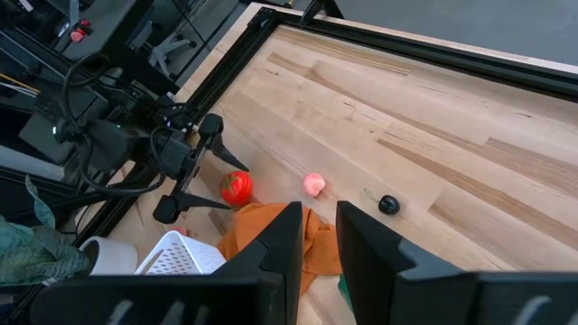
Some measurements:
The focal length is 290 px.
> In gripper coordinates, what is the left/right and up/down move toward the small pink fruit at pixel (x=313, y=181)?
Right 1.6 centimetres / down 11.7 centimetres.
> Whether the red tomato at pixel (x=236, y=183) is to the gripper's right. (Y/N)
N.
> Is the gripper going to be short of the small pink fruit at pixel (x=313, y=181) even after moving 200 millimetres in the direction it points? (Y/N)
Y.
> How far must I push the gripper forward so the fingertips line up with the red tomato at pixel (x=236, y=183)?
About 32.9 centimetres.
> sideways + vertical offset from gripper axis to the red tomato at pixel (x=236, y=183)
Left 10.5 centimetres / down 14.0 centimetres.
